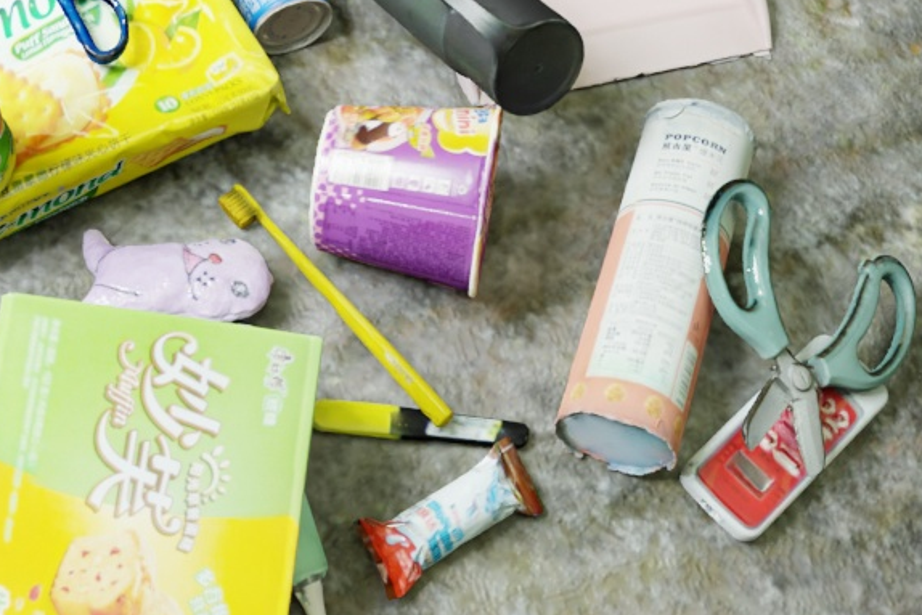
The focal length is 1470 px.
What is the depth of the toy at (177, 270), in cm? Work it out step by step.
Opposite edges: (86, 266), (272, 277)
Actual size across the view: about 10.4 cm
Apparent size = sqrt((272 - 86)^2 + (277 - 266)^2) = 186 px
Distance from the camera = focal length * actual size / apparent size = 1470 * 10.4 / 186 = 82.2 cm
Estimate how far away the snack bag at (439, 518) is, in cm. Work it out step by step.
Opposite edges: (374, 561), (528, 473)
Actual size across the view: about 9.4 cm
Apparent size = sqrt((528 - 374)^2 + (561 - 473)^2) = 177 px
Distance from the camera = focal length * actual size / apparent size = 1470 * 9.4 / 177 = 78.1 cm
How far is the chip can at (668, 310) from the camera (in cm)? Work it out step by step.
Opposite edges: (704, 99), (611, 470)
Actual size across the view: about 21.9 cm
Apparent size = sqrt((704 - 611)^2 + (470 - 99)^2) = 382 px
Distance from the camera = focal length * actual size / apparent size = 1470 * 21.9 / 382 = 84.3 cm
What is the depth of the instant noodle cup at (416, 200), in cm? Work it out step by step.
Opposite edges: (310, 200), (491, 200)
Actual size across the view: about 10.3 cm
Apparent size = 491 - 310 = 181 px
Distance from the camera = focal length * actual size / apparent size = 1470 * 10.3 / 181 = 83.7 cm
